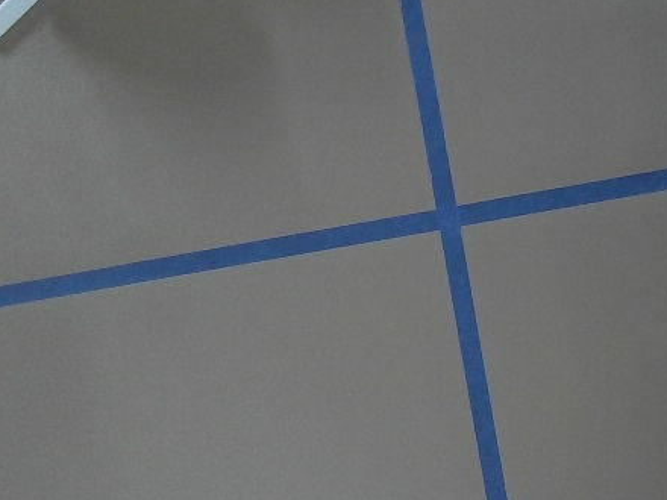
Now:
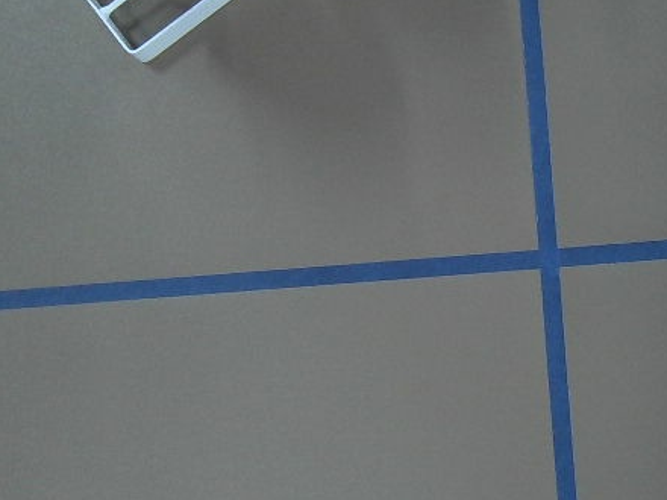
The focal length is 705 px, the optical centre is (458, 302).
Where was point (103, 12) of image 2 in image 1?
out of view
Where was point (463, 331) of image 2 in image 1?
[363, 306]
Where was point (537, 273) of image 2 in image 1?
[437, 235]
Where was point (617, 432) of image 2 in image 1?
[540, 399]
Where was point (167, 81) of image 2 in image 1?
[13, 64]
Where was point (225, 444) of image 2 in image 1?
[120, 453]
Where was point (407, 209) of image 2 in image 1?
[288, 179]
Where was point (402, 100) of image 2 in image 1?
[270, 60]
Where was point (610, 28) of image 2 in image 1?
out of view
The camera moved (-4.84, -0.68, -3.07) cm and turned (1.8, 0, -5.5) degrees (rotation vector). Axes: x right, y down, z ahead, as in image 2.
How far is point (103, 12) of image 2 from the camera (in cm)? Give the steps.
In image 1: out of view, so can't triangulate
Estimated depth ≈ 36.1 cm
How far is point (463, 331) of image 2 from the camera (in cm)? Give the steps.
In image 1: (363, 306)
Lens distortion: small
With the camera's turn undone = (363, 306) rotated by (-1.8, 0, 5.5) degrees = (362, 319)
Disparity in x = 362 − 463 = -101 px
Pixels from centre = 362 − 458 = -96 px
Depth = (focal length × move right − pixels from centre × move ahead) ÷ disparity = (705 × (-4.84) − (-96) × (-3.07)) ÷ (-101) = (-3412.2 − 294.72) ÷ (-101) = -3706.92 ÷ (-101) = 36.7 cm
